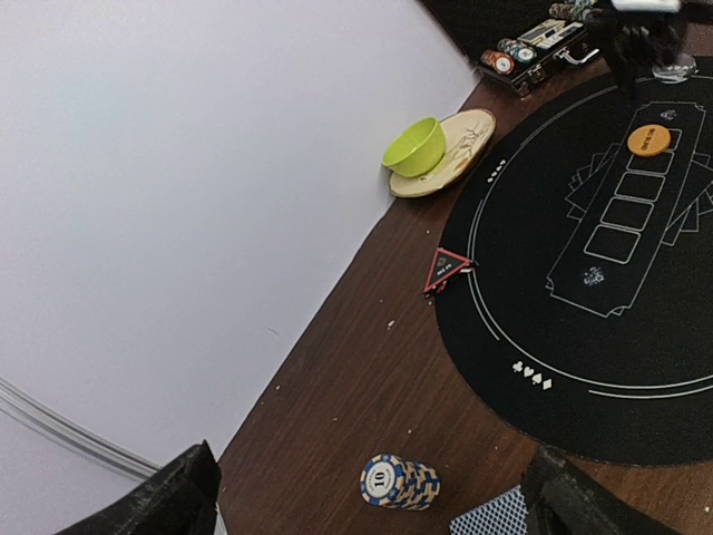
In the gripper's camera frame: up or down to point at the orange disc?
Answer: Up.
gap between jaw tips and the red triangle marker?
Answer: Roughly 331 mm.
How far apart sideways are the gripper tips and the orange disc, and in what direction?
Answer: 285 mm right.
